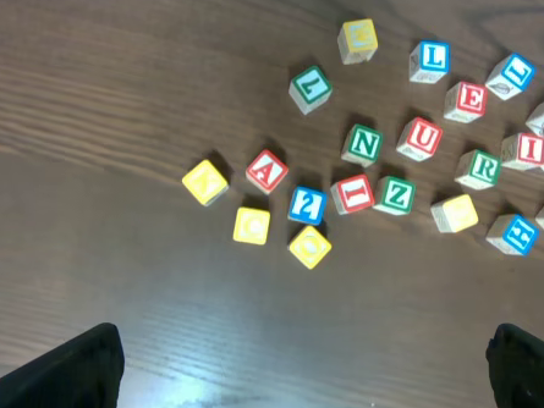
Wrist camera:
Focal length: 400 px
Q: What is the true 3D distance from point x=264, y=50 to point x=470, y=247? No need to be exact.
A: 30 centimetres.
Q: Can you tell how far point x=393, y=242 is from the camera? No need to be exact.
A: 40 centimetres.
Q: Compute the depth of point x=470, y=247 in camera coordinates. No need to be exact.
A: 40 centimetres.
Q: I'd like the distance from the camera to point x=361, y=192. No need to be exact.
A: 37 centimetres.
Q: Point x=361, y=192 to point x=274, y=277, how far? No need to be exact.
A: 12 centimetres.
